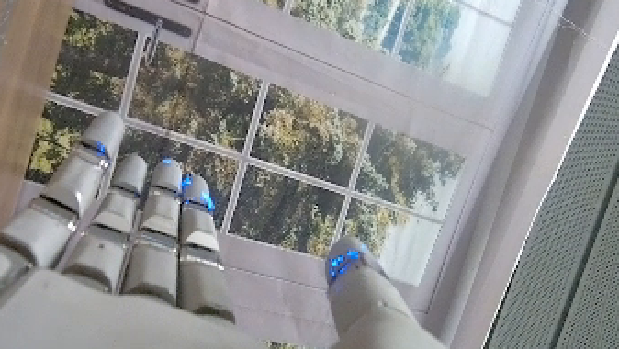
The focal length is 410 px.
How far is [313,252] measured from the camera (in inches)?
28.74

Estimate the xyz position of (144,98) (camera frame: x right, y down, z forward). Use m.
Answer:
(-0.245, -0.105, 0.574)

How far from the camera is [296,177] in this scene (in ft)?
2.291

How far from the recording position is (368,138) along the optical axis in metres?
0.747

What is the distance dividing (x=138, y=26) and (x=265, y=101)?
21.8 cm

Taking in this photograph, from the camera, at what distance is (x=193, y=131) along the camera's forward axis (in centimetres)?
61.2

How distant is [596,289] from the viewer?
1409 millimetres

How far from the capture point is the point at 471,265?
859 millimetres

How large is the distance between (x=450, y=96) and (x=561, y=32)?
23.1 centimetres

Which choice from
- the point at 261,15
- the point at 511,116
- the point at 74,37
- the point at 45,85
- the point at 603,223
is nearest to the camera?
the point at 45,85

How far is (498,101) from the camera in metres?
0.843

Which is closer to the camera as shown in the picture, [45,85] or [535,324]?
[45,85]

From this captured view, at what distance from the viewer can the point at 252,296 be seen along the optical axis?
0.688m

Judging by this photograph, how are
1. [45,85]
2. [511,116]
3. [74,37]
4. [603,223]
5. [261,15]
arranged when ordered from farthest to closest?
[603,223] > [511,116] > [261,15] > [74,37] > [45,85]

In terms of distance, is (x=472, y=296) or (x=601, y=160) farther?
(x=601, y=160)

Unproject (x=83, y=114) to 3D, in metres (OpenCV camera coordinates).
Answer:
(-0.324, -0.081, 0.537)

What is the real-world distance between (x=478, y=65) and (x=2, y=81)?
29.44 inches

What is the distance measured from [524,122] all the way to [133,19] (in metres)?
0.712

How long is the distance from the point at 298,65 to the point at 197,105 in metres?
0.174

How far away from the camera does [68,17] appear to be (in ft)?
1.697

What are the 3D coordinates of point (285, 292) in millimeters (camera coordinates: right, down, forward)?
(-46, 192, 715)

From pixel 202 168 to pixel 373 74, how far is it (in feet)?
1.050

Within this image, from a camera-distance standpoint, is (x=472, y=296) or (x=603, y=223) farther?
(x=603, y=223)
